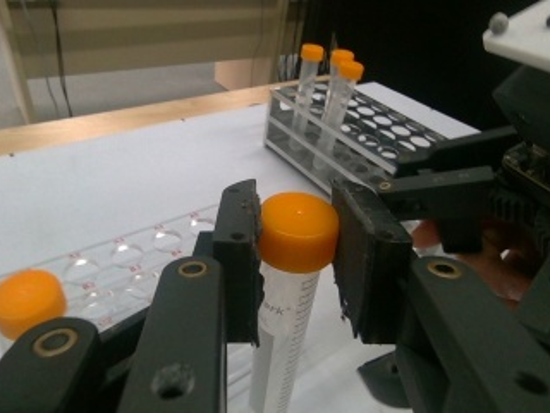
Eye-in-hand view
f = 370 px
Could you check if point (463, 166) is closer to the camera than 37cm?

Yes.

Quick one: depth of point (231, 150) (centimetres)?

43.9cm.

Along the viewing direction, how far away is point (217, 326) (centimetres)?

5.7cm.

